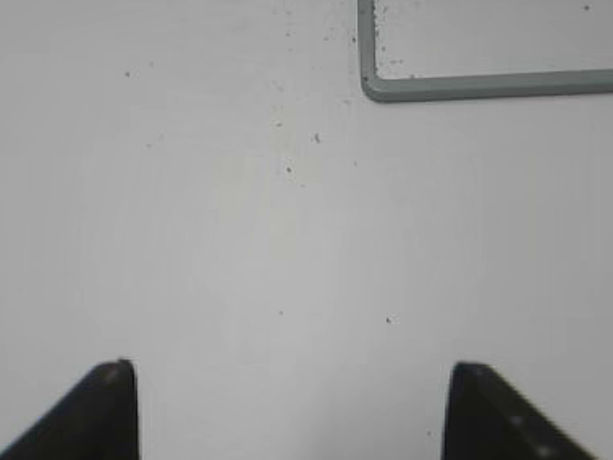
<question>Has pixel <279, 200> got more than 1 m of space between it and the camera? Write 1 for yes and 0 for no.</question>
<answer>0</answer>
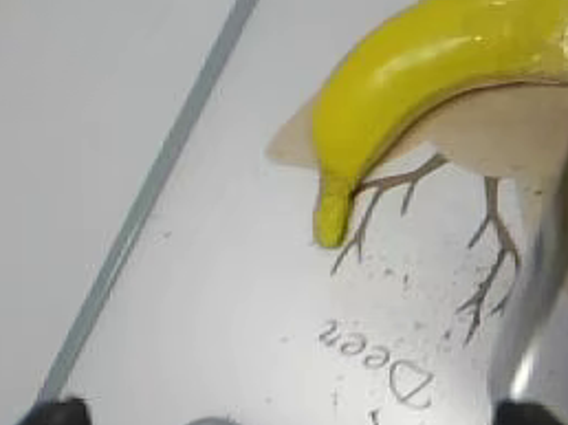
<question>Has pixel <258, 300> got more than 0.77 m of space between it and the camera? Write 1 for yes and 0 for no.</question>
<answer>0</answer>
